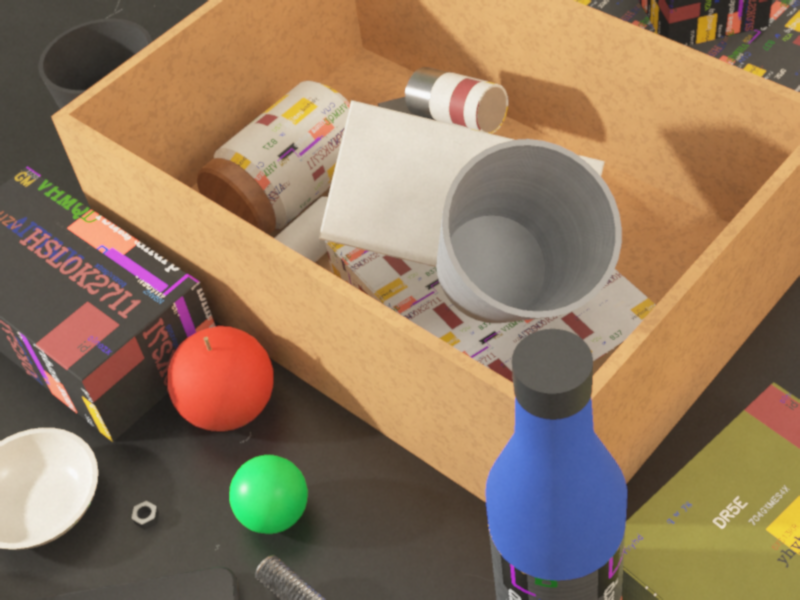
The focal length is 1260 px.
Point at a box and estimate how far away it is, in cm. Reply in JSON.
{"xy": [89, 305], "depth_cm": 73.6}
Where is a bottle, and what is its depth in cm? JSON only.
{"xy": [555, 482], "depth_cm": 49.8}
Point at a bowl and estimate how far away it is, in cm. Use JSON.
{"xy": [43, 486], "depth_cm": 72.8}
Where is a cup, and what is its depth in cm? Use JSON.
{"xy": [526, 233], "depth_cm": 68.3}
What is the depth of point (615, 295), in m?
0.735
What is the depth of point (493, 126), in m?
0.812
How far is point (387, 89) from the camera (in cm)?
92.0
